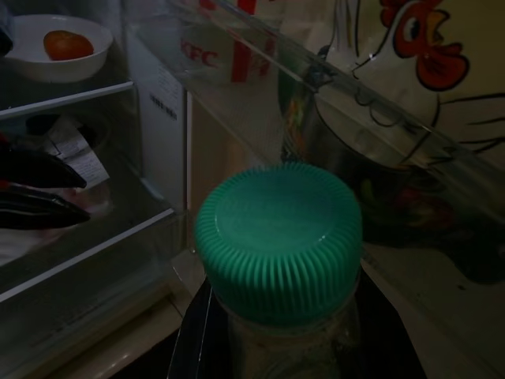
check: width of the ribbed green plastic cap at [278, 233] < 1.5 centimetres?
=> No
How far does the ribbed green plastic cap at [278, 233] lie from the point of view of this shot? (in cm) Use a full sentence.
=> The estimated depth of the ribbed green plastic cap at [278, 233] from the camera is 6.0 centimetres.
